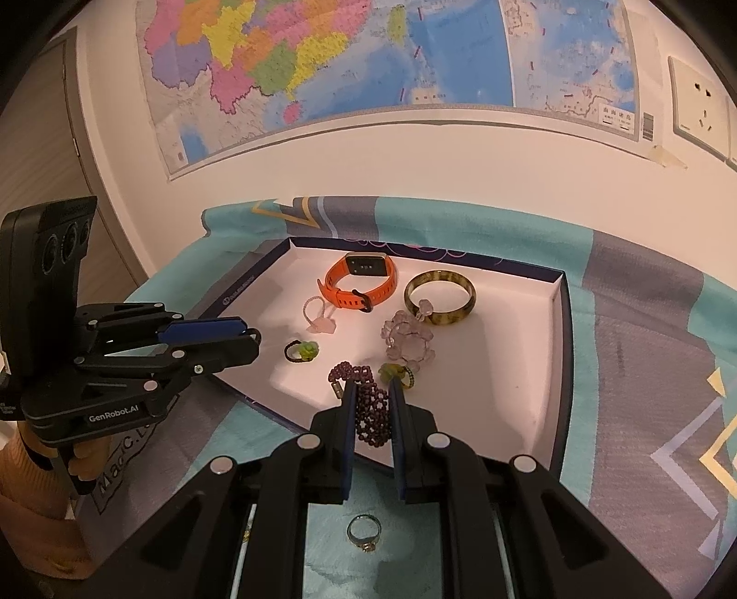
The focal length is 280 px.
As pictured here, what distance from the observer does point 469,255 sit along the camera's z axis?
0.23 metres

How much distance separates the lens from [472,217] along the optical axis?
277 mm

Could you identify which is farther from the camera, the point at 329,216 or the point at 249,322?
the point at 329,216

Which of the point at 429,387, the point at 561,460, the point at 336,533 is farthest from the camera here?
the point at 429,387

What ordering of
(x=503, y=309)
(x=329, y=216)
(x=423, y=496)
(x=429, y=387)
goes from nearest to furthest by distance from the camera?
(x=423, y=496) → (x=429, y=387) → (x=503, y=309) → (x=329, y=216)

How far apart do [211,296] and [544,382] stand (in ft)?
1.19

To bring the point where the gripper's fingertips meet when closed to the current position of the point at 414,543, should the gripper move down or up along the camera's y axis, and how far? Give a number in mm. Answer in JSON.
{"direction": "down", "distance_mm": 82}

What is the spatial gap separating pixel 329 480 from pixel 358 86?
0.35m

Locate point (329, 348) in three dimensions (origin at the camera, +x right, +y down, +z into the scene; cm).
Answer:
(-3.2, 2.4, 22.1)

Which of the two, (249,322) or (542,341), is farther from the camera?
(249,322)

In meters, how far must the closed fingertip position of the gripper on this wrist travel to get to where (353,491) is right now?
0.07

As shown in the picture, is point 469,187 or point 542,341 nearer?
point 542,341

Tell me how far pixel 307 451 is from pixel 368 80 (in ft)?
1.12

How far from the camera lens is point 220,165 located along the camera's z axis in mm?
429

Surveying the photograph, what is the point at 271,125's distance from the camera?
0.33 m

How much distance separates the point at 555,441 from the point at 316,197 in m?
0.39

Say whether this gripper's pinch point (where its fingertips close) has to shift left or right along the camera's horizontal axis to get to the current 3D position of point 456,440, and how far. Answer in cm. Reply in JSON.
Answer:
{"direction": "right", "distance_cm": 2.5}

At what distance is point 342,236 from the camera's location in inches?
15.05

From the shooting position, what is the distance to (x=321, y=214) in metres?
0.37

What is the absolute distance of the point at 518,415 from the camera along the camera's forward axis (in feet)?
0.50

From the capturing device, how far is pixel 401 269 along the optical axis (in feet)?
0.89

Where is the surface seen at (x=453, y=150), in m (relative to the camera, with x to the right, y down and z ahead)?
(0.088, -0.178, 0.252)

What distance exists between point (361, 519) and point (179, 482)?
0.461 feet

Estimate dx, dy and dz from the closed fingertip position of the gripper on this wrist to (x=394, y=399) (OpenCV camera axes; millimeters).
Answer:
(8, -5, -24)

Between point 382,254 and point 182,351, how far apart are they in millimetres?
193

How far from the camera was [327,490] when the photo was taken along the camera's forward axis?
6.7 centimetres

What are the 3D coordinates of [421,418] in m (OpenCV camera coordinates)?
(0.018, 0.035, 0.094)
